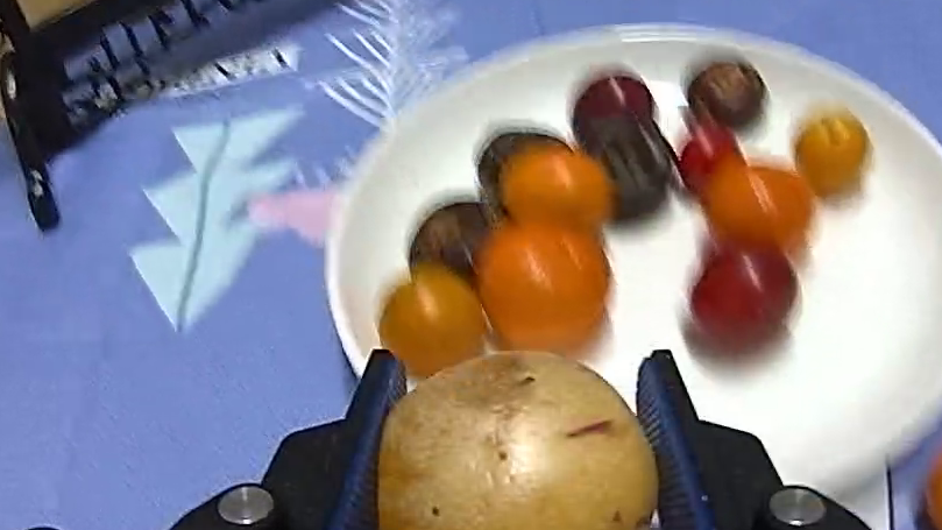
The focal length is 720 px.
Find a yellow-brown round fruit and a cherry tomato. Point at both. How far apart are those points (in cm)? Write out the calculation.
Yellow-brown round fruit: at (518, 477), depth ≈ 8.8 cm
Cherry tomato: at (544, 276), depth ≈ 23.5 cm
Gap in the image plane ≈ 1.3 cm
Depth gap = 23.5 - 8.8 = 14.7 cm
Distance = √(gap in the image plane² + depth gap²) = √(1.3² + 14.7²) = 14.8 cm
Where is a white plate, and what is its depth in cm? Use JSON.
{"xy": [880, 351], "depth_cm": 23.3}
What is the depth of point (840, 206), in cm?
29.0
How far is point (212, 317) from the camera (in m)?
0.299
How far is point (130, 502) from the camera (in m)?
0.228
